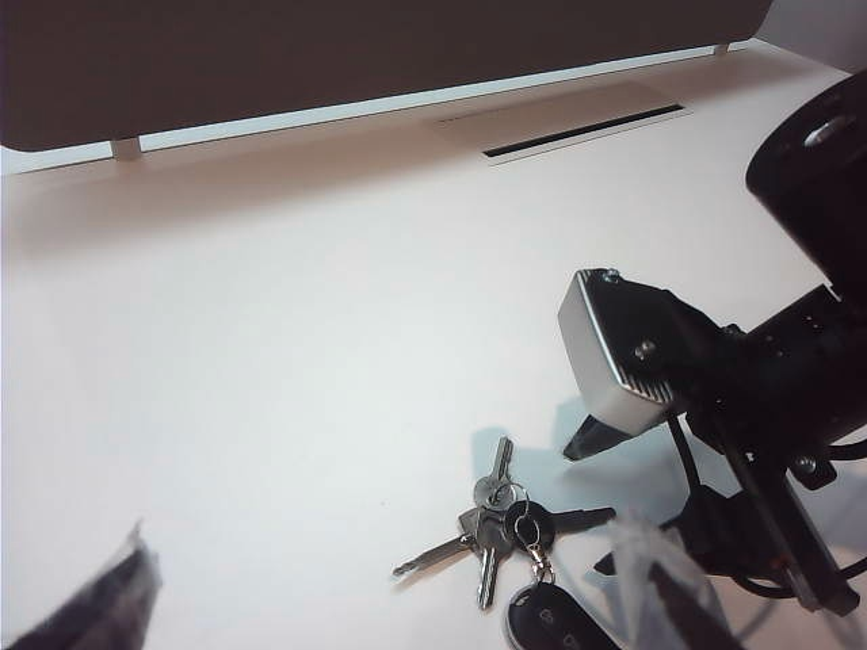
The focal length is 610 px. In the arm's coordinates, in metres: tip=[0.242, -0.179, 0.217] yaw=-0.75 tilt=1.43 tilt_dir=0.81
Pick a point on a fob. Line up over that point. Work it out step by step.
Fob: pixel (546, 619)
Going straight down, the gripper lands: below the image
Gap right in the image ≈ 0.068 m
Gap up in the image ≈ 0.090 m
Image right, in the arm's axes = (cos(yaw), sin(yaw)) = (cos(-0.75), sin(-0.75)) = (0.732, -0.682)
Image up, in the arm's axes = (-sin(yaw), cos(yaw)) = (0.682, 0.732)
Move = gap right × image right + gap up × image up = 0.068 × (0.732, -0.682) + 0.090 × (0.682, 0.732) = (0.111, 0.020) m
Goal = tip + move = (0.242, -0.179) + (0.111, 0.020) = (0.353, -0.159) m
Length of the move = √(0.111² + 0.020²) = 0.113 m
Lined up before moving (within 0.02 m)? 0.113 ≥ 0.02, so no
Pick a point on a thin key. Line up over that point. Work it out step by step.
Thin key: pixel (489, 494)
Going straight down, the gripper lands: below the image
Gap right in the image ≈ 0.046 m
Gap up in the image ≈ 0.160 m
Image right, in the arm's axes = (cos(yaw), sin(yaw)) = (cos(-0.75), sin(-0.75)) = (0.732, -0.682)
Image up, in the arm's axes = (-sin(yaw), cos(yaw)) = (0.682, 0.732)
Move = gap right × image right + gap up × image up = 0.046 × (0.732, -0.682) + 0.160 × (0.682, 0.732) = (0.143, 0.086) m
Goal = tip + move = (0.242, -0.179) + (0.143, 0.086) = (0.385, -0.093) m
Length of the move = √(0.143² + 0.086²) = 0.167 m
Lined up before moving (within 0.02 m)? 0.167 ≥ 0.02, so no
